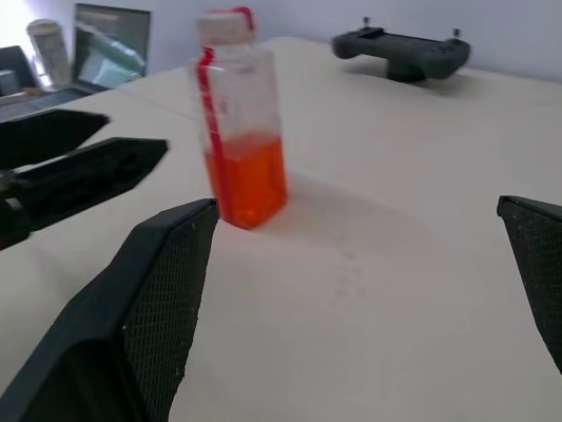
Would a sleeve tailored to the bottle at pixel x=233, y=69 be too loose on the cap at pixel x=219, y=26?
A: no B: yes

B

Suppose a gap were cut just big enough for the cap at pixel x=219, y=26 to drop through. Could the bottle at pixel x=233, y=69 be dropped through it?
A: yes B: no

B

